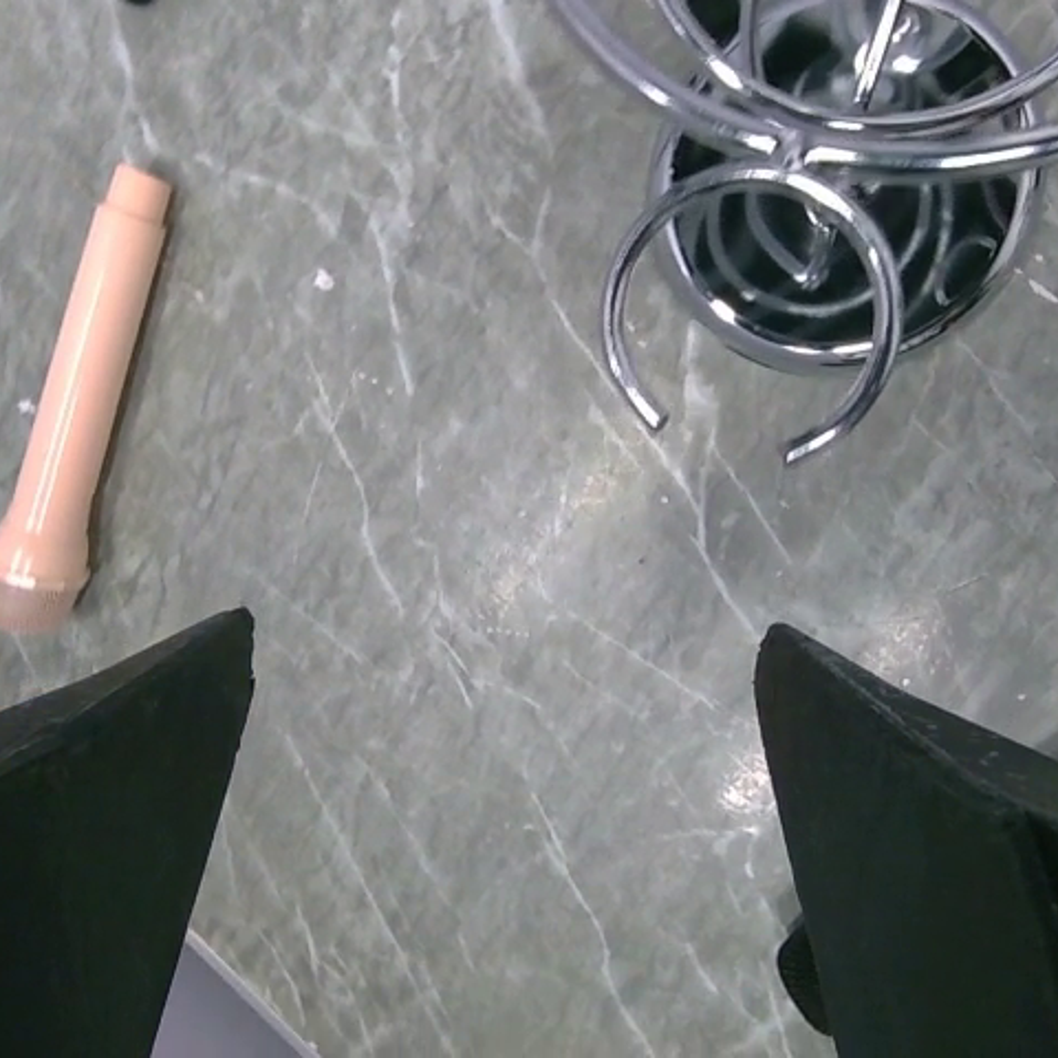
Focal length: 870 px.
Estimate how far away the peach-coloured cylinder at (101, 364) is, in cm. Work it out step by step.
True span ≈ 23.0 cm
Edges: (15, 630), (161, 182)
Span in the image = √((161 − 15)² + (630 − 182)²) = 471 px
Depth = focal length × true span ÷ span in the image = 870 × 23.0 ÷ 471 = 42.5 cm
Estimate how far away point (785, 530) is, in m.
0.365
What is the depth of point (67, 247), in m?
0.439
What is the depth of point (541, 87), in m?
0.369
